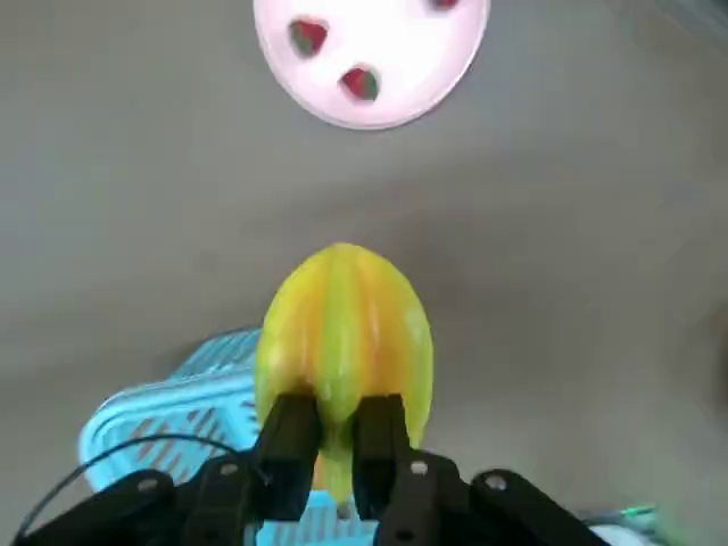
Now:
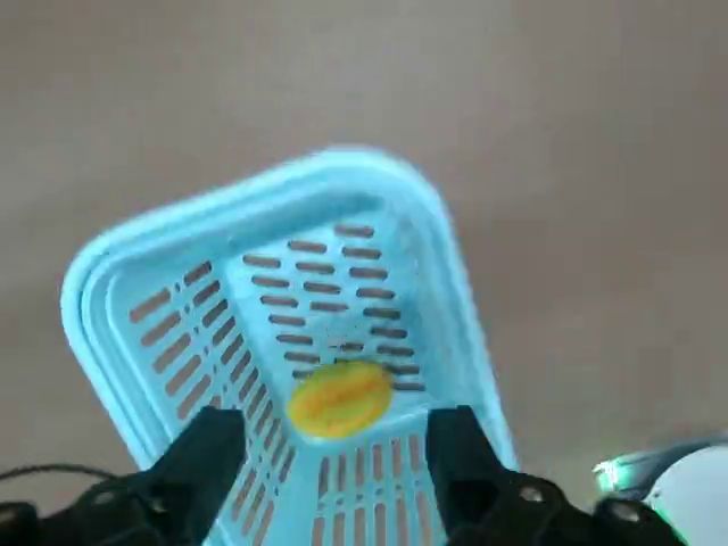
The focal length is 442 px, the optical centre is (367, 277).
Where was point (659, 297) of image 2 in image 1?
[557, 411]
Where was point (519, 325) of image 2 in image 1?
[442, 424]
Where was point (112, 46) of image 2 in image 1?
[119, 197]
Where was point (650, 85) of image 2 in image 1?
[554, 257]
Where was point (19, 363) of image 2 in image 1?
[37, 421]
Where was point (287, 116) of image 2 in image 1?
[258, 259]
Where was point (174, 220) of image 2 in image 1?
[157, 405]
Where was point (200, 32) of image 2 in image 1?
[190, 192]
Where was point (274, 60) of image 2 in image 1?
[249, 217]
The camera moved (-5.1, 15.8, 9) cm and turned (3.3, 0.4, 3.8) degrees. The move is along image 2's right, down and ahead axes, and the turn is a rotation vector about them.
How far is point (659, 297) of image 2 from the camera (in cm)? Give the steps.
Match in image 1: (557, 411)
Lens distortion: small
Without the rotation = (557, 411) rotated by (-3.3, -0.4, -3.8) degrees = (566, 426)
Parallax in y = 426 - 297 = 129 px
Pixels from centre = 426 - 277 = 149 px
Depth = (focal length · move down - pixels from centre · move ahead) / parallax = (442 · 15.8 - 149 · 9) / 129 = (6983.6 - 1341) / 129 = 5642.6 / 129 = 43.7 cm
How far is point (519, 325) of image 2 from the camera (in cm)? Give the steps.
Match in image 1: (442, 424)
Lens distortion: small
Without the rotation = (442, 424) rotated by (-3.3, -0.4, -3.8) degrees = (451, 447)
Parallax in y = 447 - 325 = 122 px
Pixels from centre = 447 - 277 = 170 px
Depth = (focal length · move down - pixels from centre · move ahead) / parallax = (442 · 15.8 - 170 · 9) / 122 = (6983.6 - 1530) / 122 = 5453.6 / 122 = 44.7 cm
